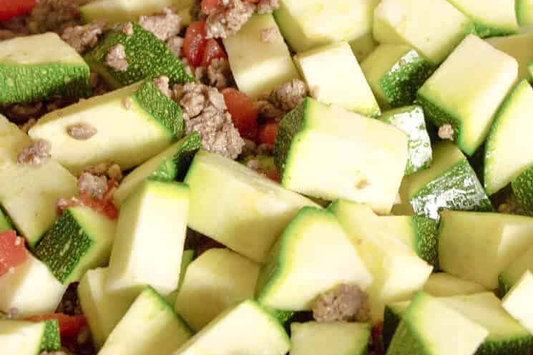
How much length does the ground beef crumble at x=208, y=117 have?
I'd say 1.8 centimetres.
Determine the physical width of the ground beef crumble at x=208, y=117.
Somewhere near 1.0 centimetres.
